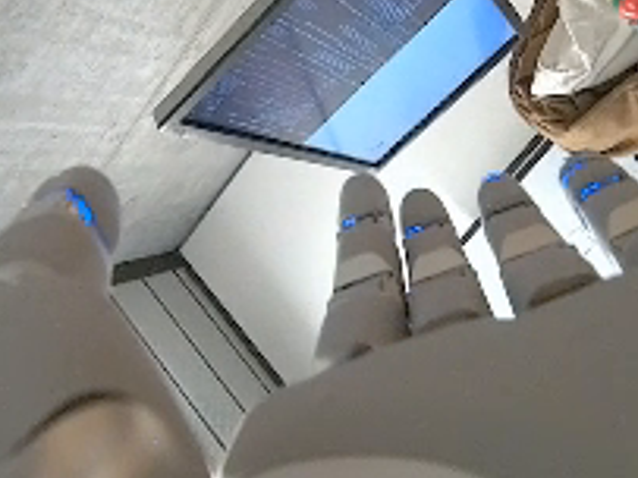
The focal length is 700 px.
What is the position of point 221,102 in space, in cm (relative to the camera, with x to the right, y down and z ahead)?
(-11.2, -14.7, 78.4)

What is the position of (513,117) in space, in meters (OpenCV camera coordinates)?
(0.603, -0.355, 2.139)

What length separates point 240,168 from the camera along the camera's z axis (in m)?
2.588

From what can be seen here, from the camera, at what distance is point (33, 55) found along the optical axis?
1.444 metres

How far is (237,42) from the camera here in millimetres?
716

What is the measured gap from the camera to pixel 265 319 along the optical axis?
8.548ft

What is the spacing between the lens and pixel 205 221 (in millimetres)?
2667

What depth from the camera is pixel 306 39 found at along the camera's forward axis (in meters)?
0.781

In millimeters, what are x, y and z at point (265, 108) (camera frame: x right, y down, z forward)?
(-67, -153, 856)

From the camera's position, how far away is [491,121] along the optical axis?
7.093 feet

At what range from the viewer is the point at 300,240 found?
99.17 inches

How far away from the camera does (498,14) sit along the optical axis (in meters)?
1.046
